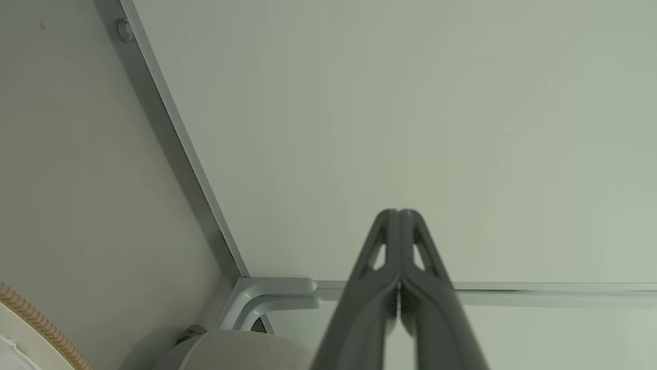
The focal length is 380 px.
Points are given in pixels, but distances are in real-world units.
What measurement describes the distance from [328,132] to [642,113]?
1.628 feet

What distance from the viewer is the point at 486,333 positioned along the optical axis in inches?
34.09

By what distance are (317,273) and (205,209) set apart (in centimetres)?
28.8

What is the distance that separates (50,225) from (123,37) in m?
0.33

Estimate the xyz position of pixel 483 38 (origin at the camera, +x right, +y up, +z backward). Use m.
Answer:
(0.217, 0.208, -0.516)

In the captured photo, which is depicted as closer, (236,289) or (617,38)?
(617,38)

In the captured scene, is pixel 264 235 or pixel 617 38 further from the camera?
pixel 264 235

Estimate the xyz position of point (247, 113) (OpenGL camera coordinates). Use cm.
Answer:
(-13.2, 12.0, -66.8)

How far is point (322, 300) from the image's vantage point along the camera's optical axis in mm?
931

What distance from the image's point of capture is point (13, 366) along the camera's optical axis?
0.41m

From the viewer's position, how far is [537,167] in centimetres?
60.9

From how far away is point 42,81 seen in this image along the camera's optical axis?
0.55 meters

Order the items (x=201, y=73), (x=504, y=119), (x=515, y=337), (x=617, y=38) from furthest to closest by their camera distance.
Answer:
(x=515, y=337) → (x=201, y=73) → (x=504, y=119) → (x=617, y=38)

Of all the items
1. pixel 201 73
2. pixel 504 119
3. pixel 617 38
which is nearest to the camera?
pixel 617 38

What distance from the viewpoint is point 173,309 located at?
78.2 centimetres

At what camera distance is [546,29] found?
48.7 cm

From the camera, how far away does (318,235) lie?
0.81 metres

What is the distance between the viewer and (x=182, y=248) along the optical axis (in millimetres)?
816

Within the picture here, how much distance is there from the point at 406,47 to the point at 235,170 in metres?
0.39

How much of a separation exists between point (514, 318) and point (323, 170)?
56.4 centimetres

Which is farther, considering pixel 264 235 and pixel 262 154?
pixel 264 235

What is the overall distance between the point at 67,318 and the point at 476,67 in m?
0.69

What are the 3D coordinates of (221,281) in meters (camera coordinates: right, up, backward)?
(-0.252, -0.232, -0.947)
